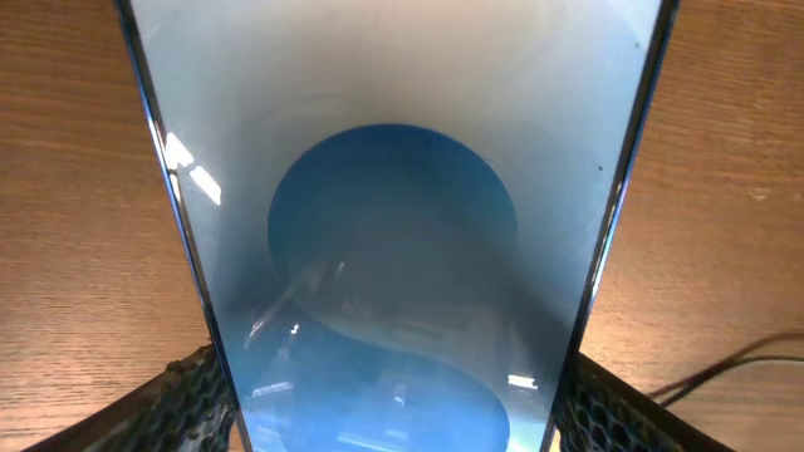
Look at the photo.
Query: How far are you from the phone located at (397, 136)? Measure from the fingertips.
Result: 5.9 cm
